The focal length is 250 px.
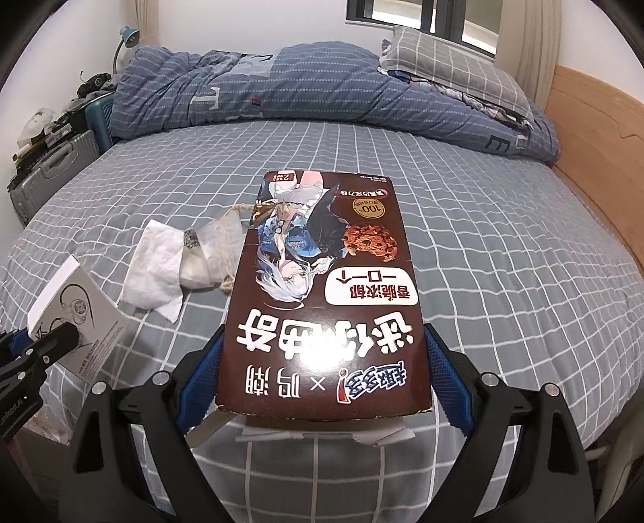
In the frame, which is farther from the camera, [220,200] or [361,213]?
[220,200]

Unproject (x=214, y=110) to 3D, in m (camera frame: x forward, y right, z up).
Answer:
(0.703, -0.407, 0.549)

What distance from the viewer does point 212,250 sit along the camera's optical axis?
258 mm

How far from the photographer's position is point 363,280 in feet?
0.38

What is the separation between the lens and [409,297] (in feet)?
0.37

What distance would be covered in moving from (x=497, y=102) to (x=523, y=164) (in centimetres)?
28.0

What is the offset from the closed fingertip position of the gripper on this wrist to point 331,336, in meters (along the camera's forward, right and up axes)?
(-0.029, 0.001, 0.006)

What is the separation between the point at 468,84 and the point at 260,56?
2.613 ft

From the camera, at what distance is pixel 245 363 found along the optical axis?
92 mm

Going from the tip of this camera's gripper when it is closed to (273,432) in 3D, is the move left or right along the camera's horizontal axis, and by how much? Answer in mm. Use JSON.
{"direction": "left", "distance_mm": 26}

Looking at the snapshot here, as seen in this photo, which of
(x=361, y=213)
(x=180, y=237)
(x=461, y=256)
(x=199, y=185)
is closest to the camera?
(x=361, y=213)

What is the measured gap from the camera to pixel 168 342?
0.20m

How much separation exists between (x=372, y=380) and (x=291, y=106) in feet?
2.79

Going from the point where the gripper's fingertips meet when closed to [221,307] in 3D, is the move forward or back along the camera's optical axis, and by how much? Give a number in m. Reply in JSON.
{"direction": "forward", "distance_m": 0.110}

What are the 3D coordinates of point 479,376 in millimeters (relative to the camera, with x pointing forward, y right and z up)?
(67, 53, -40)

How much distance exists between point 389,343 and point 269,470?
14.2 cm

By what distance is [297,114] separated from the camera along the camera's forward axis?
73.7 cm

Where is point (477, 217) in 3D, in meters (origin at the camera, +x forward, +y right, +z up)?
(0.390, 0.274, 0.082)

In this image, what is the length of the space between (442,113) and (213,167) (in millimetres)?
739

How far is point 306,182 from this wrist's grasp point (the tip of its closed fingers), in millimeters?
95

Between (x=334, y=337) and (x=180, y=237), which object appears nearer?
(x=334, y=337)

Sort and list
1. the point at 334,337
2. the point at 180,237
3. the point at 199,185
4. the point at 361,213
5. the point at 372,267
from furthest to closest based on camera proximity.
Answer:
1. the point at 199,185
2. the point at 180,237
3. the point at 361,213
4. the point at 372,267
5. the point at 334,337

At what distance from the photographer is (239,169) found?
1.530 ft

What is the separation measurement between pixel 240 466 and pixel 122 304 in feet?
0.73

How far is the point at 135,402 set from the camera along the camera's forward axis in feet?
0.17

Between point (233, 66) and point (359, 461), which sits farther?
point (233, 66)

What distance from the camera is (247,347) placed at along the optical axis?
0.10 metres
